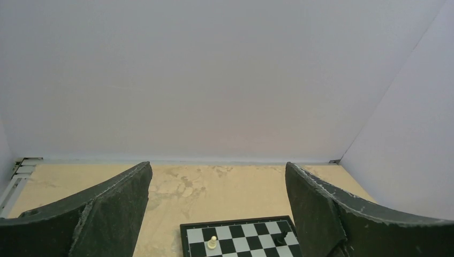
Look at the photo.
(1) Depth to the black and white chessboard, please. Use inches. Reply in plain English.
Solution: Its depth is about 22.5 inches.
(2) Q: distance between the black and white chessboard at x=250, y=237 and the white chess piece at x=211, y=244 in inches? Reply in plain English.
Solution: Just about 4.1 inches.
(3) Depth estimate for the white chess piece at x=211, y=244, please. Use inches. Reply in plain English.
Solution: Its depth is about 20.7 inches.
